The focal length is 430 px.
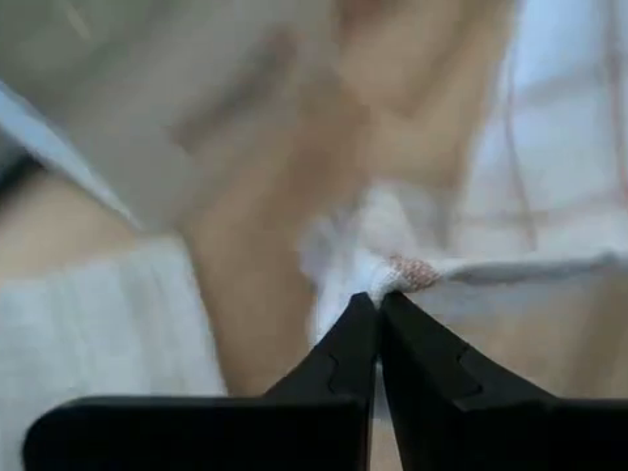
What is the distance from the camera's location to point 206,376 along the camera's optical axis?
1.131 ft

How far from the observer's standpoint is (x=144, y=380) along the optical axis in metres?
0.352

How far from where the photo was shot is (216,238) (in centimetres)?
43.0

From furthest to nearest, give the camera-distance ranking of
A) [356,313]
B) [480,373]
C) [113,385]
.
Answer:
[113,385] > [356,313] > [480,373]

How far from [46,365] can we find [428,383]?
1.306 feet

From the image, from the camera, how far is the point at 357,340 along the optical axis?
2.98 inches

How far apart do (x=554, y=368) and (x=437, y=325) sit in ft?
1.134

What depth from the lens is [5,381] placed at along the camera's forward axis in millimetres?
363

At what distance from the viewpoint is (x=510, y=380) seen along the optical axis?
61mm

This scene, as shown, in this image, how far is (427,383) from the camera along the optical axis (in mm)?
64

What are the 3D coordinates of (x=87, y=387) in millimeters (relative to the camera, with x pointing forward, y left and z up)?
(355, 185, -125)

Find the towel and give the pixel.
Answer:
(411, 274)

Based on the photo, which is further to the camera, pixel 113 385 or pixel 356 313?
pixel 113 385

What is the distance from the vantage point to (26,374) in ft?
1.196

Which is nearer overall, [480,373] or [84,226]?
[480,373]

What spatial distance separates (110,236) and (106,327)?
3.50 inches

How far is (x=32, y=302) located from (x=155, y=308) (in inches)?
4.35

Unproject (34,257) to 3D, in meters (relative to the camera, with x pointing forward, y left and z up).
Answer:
(0.409, 0.259, -0.020)
